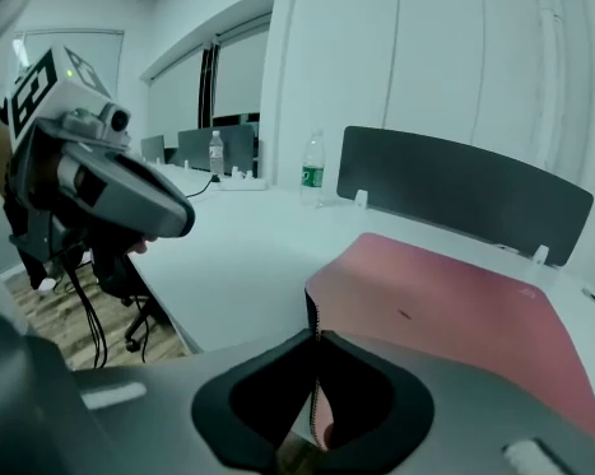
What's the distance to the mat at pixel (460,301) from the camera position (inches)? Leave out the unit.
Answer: 8.9
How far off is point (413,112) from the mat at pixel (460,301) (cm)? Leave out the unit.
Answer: 60.2
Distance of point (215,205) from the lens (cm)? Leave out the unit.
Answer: 56.2
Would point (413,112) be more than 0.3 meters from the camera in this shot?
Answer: Yep.
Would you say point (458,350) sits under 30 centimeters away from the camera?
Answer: Yep.
